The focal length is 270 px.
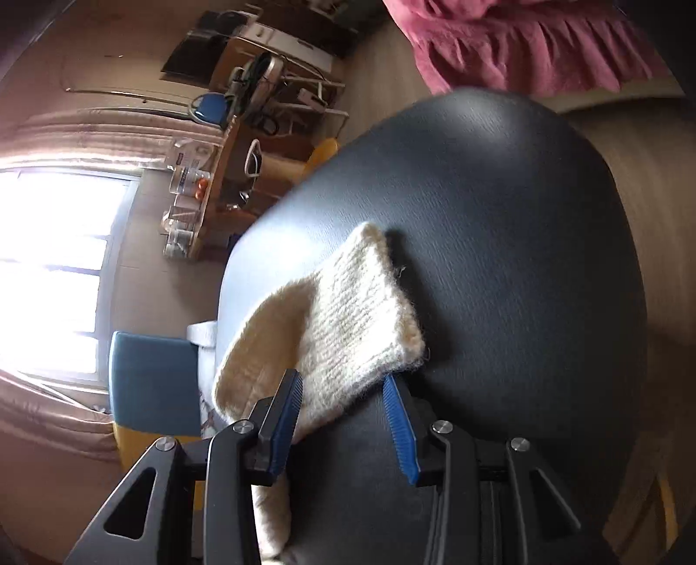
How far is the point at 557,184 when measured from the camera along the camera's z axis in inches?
2.79

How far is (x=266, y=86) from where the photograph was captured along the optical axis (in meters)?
0.90

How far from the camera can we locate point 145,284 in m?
1.02

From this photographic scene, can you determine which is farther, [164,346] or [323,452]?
[164,346]

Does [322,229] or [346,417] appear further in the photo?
[322,229]

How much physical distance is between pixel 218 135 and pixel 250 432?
1.45 m

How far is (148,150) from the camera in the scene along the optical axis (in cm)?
85.7

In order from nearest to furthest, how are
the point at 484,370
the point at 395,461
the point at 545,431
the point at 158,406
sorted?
the point at 545,431 < the point at 484,370 < the point at 395,461 < the point at 158,406

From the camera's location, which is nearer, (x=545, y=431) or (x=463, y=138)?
(x=545, y=431)

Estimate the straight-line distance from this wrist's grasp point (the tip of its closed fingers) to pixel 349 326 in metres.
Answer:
0.03

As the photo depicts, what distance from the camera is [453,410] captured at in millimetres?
99

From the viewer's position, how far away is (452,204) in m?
0.11

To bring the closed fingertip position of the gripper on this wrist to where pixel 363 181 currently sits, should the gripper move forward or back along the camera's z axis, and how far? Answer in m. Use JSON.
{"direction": "forward", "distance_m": 0.036}

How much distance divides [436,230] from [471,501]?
4.33 inches

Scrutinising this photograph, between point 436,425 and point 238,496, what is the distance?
0.06 m

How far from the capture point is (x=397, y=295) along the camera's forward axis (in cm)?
12.8

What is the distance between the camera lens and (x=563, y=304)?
0.07 m

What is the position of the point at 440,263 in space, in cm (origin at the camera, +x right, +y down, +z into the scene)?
(4.4, -1.7, 11.5)

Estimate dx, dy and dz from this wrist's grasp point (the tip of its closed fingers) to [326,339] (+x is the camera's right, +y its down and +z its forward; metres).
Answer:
(-0.011, -0.014, 0.029)

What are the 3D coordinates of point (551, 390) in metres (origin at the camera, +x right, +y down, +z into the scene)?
(0.073, 0.031, 0.068)

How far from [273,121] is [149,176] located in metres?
0.73

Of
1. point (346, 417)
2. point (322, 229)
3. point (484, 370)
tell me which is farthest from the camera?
point (322, 229)

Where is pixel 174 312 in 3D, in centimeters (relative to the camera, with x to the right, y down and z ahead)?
(-79.9, 5.1, 109.0)

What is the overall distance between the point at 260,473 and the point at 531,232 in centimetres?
12.3

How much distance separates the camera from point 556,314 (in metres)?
0.07

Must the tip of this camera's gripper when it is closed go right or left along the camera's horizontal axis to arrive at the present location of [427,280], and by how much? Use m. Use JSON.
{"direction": "right", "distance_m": 0.038}

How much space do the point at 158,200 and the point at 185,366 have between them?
0.87 m
